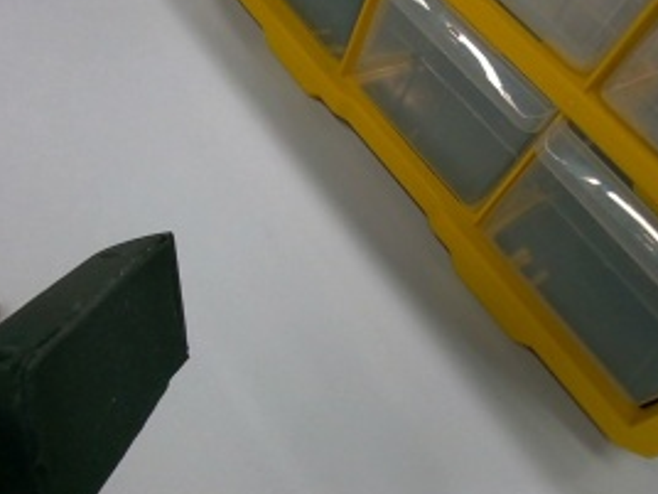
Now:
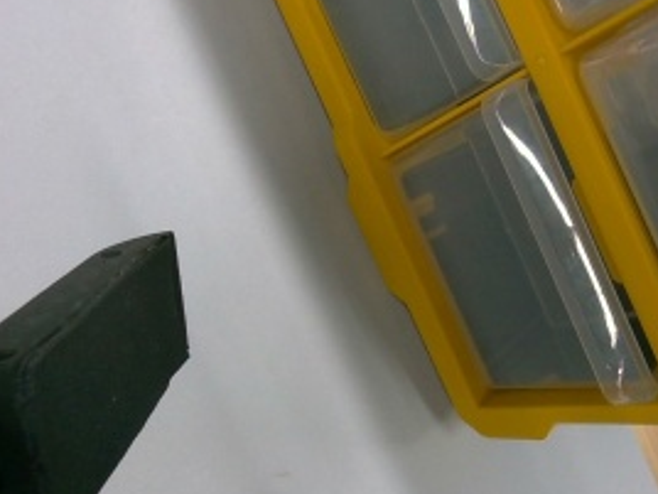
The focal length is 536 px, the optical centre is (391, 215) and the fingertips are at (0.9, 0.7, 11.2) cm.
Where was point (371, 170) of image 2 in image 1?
[467, 237]
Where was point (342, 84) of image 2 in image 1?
[425, 180]
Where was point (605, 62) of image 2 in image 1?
[622, 85]
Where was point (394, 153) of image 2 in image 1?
[481, 219]
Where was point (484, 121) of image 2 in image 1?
[544, 164]
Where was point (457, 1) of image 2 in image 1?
[491, 81]
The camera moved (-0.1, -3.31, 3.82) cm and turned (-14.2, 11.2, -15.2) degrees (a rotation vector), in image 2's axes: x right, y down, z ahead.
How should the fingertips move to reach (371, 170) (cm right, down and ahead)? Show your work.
In image 1: (467, 237)
Lens distortion: small
Without the rotation = (467, 237) rotated by (14.2, -11.2, 15.2) degrees = (372, 110)
Disparity in y = 110 − 170 = -60 px
Pixels from centre = 110 − 215 = -105 px
Depth = (focal length × move down − pixels from centre × move ahead) ÷ disparity = (536 × (-3.31) − (-105) × 3.82) ÷ (-60) = (-1774.16 − (-401.1)) ÷ (-60) = -1373.06 ÷ (-60) = 22.9 cm
Right of the camera = (x − centre x) × depth ÷ focal length = (371 − 391) × 22.9 ÷ 536 = -0.9 cm
Down from the camera = (y − centre y) × depth ÷ focal length = (170 − 215) × 22.9 ÷ 536 = -1.9 cm
Offset = (right, down, depth) − fingertips = (-0.9, -1.9, 22.9) − (0.9, 0.7, 11.2) = (-1.8, -2.6, 11.7) cm
Between the fingers? no
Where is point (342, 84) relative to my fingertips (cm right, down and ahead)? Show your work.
In image 1: (425, 180)
Lens distortion: small
Without the rotation = (425, 180) rotated by (14.2, -11.2, 15.2) degrees = (346, 39)
Disparity in y = 39 − 84 = -45 px
Pixels from centre = 39 − 215 = -176 px
Depth = (focal length × move down − pixels from centre × move ahead) ÷ disparity = (536 × (-3.31) − (-176) × 3.82) ÷ (-45) = (-1774.16 − (-672.32)) ÷ (-45) = -1101.84 ÷ (-45) = 24.5 cm
Right of the camera = (x − centre x) × depth ÷ focal length = (342 − 391) × 24.5 ÷ 536 = -2.2 cm
Down from the camera = (y − centre y) × depth ÷ focal length = (84 − 215) × 24.5 ÷ 536 = -6.0 cm
Offset = (right, down, depth) − fingertips = (-2.2, -6.0, 24.5) − (0.9, 0.7, 11.2) = (-3.1, -6.7, 13.3) cm
Between the fingers? no
